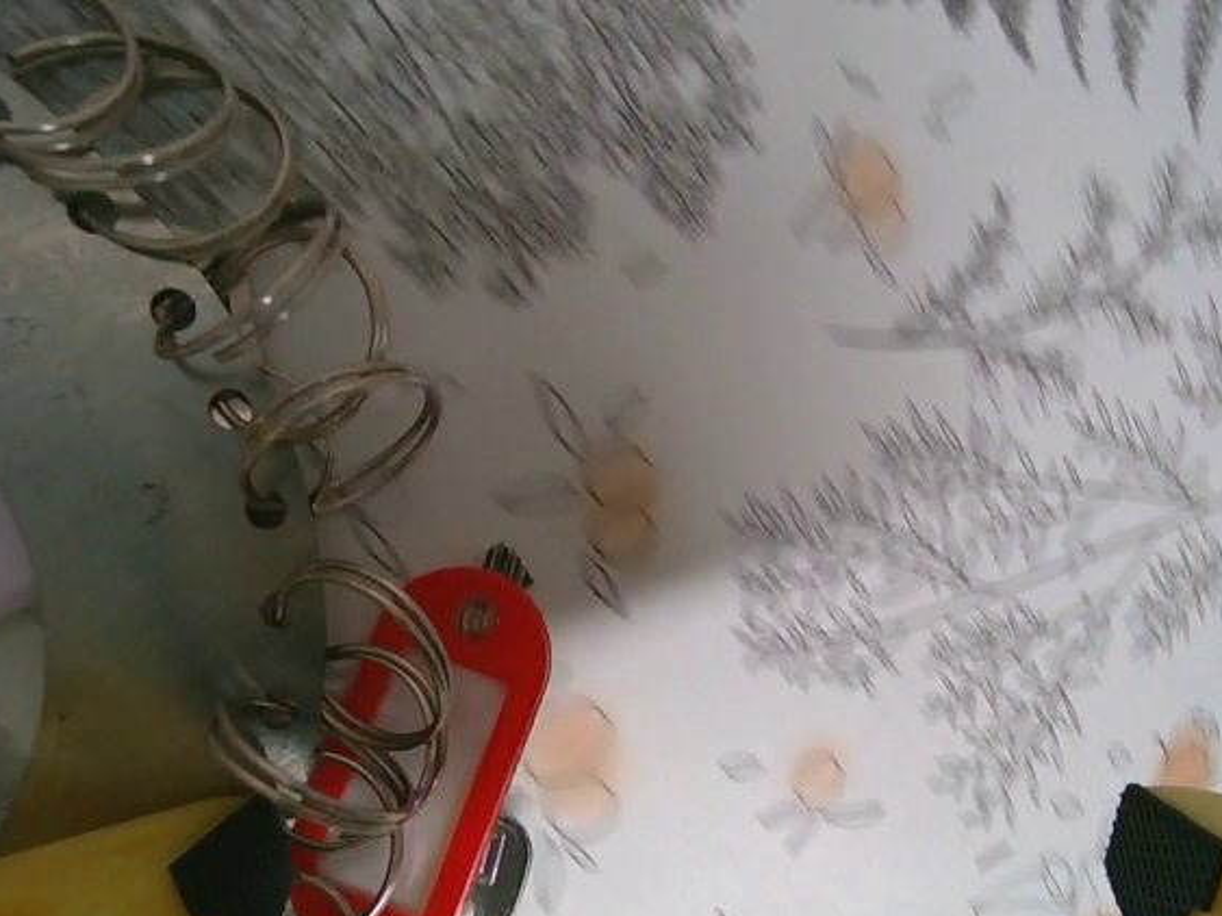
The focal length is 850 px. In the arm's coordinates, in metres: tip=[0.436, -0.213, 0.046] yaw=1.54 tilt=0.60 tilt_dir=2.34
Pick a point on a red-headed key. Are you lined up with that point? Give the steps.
Red-headed key: at (419, 749)
Where the gripper would land if it went straight down: (610, 761)
Error right in the picture ~ -0.026 m
Error up in the picture ~ 0.008 m
Picture right, in the arm's axes = (cos(yaw), sin(yaw)) = (cos(1.54), sin(1.54)) = (0.031, 1.000)
Picture up, in the arm's axes = (-sin(yaw), cos(yaw)) = (-1.000, 0.031)
Move = error right * picture right + error up * picture up = -0.026 * (0.031, 1.000) + 0.008 * (-1.000, 0.031) = (-0.009, -0.026) m
New position = tip + move = (0.436, -0.213) + (-0.009, -0.026) = (0.427, -0.239) m
Length of the move = sqrt((-0.009)**2 + (-0.026)**2) = 0.028 m
Lined up (within 0.02 m)? 0.028 >= 0.02, so no
